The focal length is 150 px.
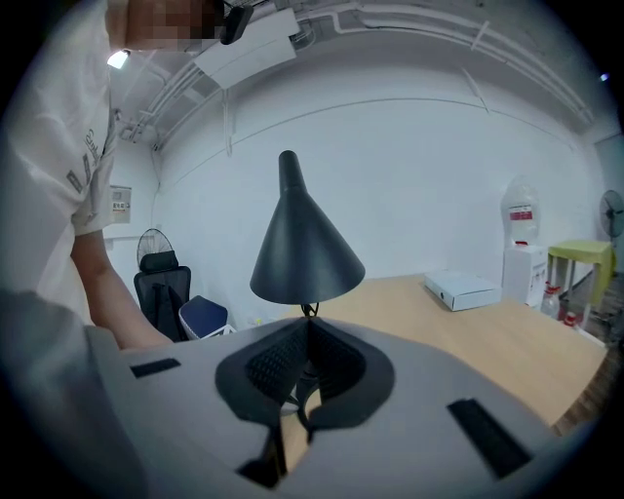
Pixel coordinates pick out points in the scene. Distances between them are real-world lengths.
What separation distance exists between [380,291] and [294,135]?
130.0 centimetres

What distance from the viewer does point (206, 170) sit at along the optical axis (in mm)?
1316

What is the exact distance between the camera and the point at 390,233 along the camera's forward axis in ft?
3.036

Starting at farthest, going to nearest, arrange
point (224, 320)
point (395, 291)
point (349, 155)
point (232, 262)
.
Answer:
point (232, 262), point (349, 155), point (224, 320), point (395, 291)

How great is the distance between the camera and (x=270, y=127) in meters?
1.088

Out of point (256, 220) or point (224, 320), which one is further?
point (256, 220)

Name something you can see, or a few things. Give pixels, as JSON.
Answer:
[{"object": "white box", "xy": [462, 287]}, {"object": "water dispenser", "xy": [523, 248]}]

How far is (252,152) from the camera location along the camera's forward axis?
3.770ft

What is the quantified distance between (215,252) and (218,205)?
1.579ft

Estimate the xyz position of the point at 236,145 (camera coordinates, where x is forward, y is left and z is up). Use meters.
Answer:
(1.192, 0.766, 0.993)

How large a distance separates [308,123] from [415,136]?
84.7 cm

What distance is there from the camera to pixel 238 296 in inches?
51.04

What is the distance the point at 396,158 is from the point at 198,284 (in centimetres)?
231.1

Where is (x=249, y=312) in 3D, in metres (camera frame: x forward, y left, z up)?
(1.280, 0.624, -0.644)

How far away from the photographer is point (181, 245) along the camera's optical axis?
150.3cm

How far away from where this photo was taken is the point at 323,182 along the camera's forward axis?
1016mm

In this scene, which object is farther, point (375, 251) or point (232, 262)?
point (232, 262)

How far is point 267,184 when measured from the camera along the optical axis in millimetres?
1129
